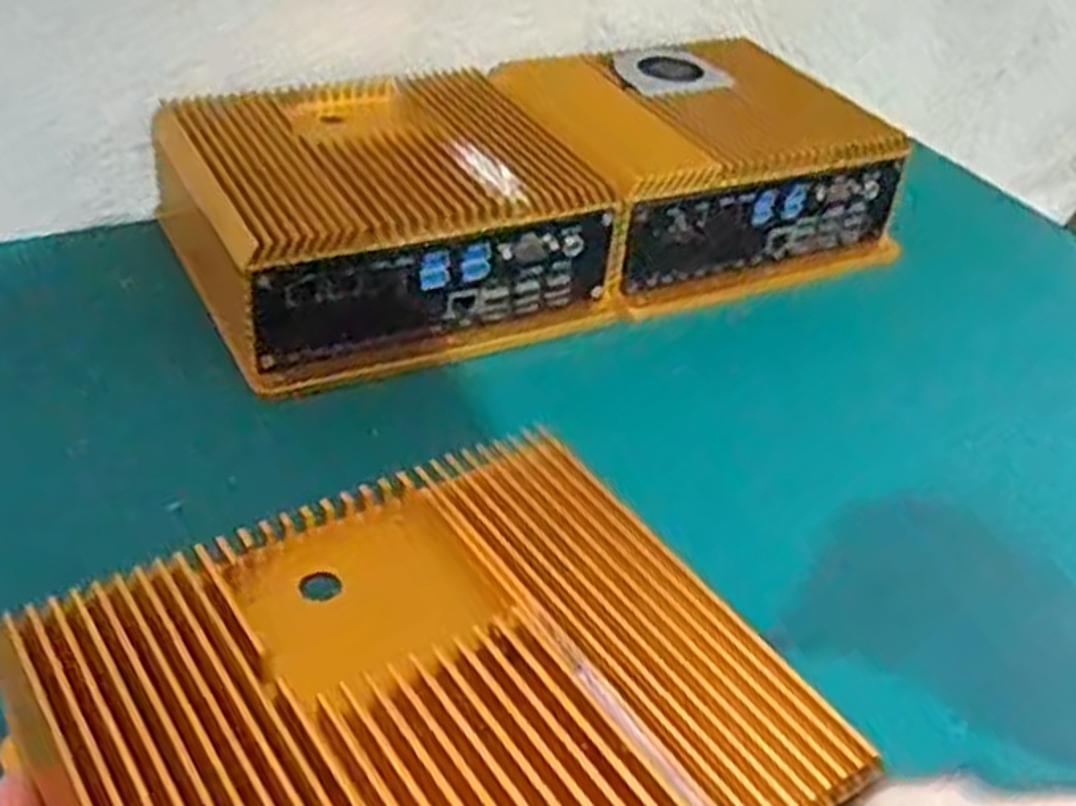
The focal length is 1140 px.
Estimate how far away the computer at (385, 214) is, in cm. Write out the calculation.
Edges: (172, 249), (618, 201)
Actual size ≈ 22.3 cm
Size in the image = √((618 − 172)² + (249 − 201)²) = 449 px
Distance from the camera = focal length × actual size ÷ size in the image = 1140 × 22.3 ÷ 449 = 56.6 cm
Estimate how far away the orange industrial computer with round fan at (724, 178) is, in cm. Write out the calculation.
Edges: (491, 73), (896, 253)
Actual size ≈ 25.0 cm
Size in the image = √((896 − 491)² + (253 − 73)²) = 443 px
Distance from the camera = focal length × actual size ÷ size in the image = 1140 × 25.0 ÷ 443 = 64.3 cm
